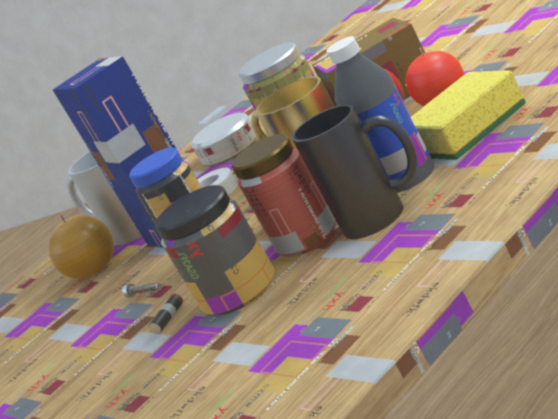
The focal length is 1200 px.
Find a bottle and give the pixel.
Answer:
[377, 101]

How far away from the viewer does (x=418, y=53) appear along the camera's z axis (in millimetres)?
1435

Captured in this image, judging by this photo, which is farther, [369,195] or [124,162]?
[124,162]

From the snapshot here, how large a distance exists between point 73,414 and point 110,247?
329 millimetres

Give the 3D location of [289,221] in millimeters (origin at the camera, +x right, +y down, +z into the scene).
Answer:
(10, 12, 1173)

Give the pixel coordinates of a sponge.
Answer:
[467,112]

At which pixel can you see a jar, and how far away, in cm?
[214,250], 112.5 cm

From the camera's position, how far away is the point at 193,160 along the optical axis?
1.654 metres

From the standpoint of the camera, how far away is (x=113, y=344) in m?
1.229

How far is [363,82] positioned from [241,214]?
176mm

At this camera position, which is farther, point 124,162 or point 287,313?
point 124,162

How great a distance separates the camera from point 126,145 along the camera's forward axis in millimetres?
1348

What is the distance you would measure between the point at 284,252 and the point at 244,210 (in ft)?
0.650

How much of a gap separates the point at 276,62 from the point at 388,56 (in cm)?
13.5

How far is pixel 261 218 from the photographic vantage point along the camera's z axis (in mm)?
1184

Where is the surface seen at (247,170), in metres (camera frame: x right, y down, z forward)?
(-0.031, -0.037, 1.159)

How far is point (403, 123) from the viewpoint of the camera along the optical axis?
119.1 cm

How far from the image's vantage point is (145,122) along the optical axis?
135.8cm

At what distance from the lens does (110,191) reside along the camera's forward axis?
1456 mm
